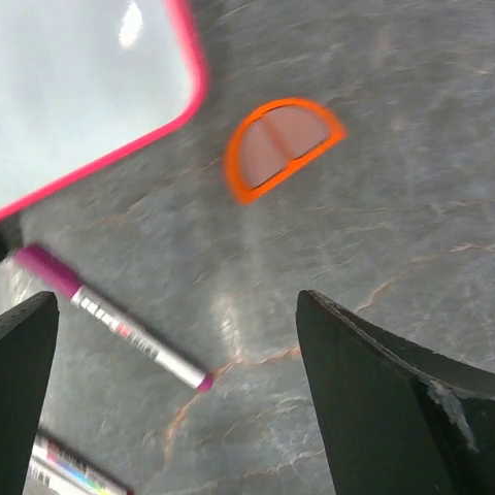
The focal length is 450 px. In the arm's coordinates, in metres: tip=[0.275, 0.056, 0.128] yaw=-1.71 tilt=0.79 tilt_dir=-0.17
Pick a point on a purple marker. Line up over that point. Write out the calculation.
Purple marker: pixel (117, 323)
Going straight down, the gripper lands at: (176, 257)
Gap right in the picture ~ -0.037 m
Gap up in the picture ~ -0.039 m
Picture right, in the arm's axes = (cos(yaw), sin(yaw)) = (cos(-1.71), sin(-1.71)) = (-0.139, -0.990)
Picture up, in the arm's axes = (-sin(yaw), cos(yaw)) = (0.990, -0.139)
Move = gap right * picture right + gap up * picture up = -0.037 * (-0.139, -0.990) + (-0.039) * (0.990, -0.139) = (-0.033, 0.042) m
New position = tip + move = (0.275, 0.056) + (-0.033, 0.042) = (0.242, 0.098) m
Distance to move = sqrt((-0.033)**2 + 0.042**2) = 0.053 m
Lined up to begin with (within 0.02 m)? 0.053 >= 0.02, so no
